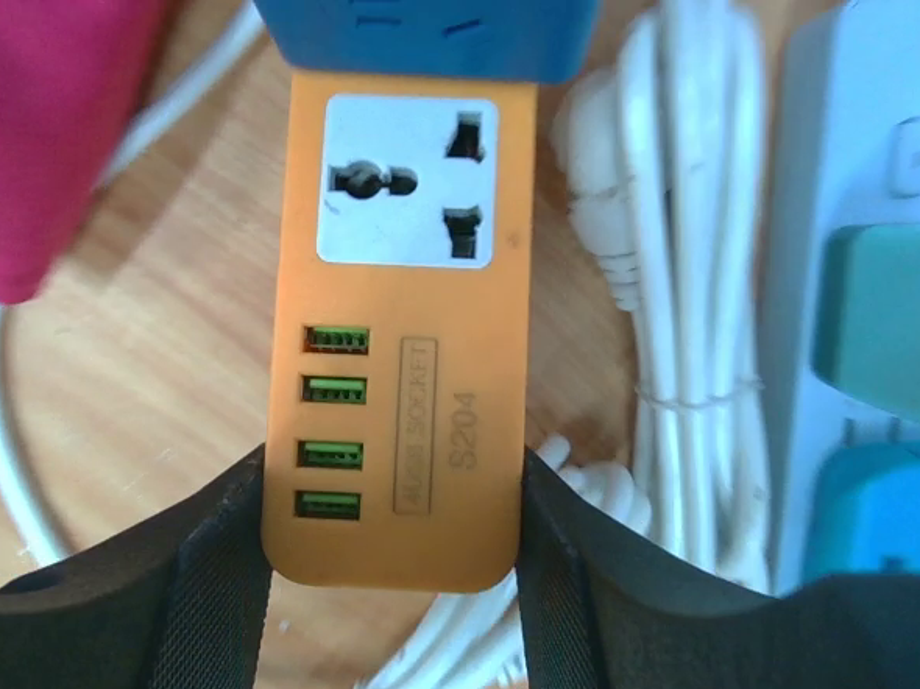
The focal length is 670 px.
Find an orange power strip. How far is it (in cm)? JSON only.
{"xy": [399, 312], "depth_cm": 12.2}
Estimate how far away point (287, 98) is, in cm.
18.2
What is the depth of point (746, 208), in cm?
15.3
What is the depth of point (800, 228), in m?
0.176
